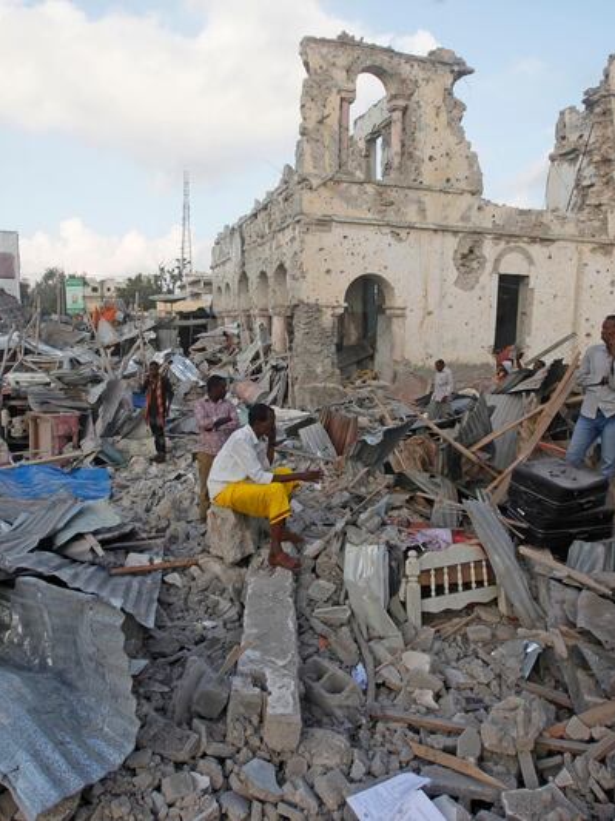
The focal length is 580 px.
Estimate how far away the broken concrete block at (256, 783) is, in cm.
281.1
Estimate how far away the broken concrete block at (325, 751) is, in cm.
300.2
